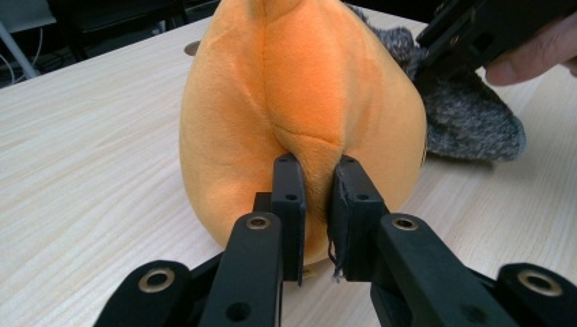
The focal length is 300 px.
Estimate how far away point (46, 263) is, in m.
0.168
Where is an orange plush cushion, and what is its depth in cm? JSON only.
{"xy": [301, 90], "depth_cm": 9.1}
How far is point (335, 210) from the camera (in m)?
0.090
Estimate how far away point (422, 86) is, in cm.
18.6
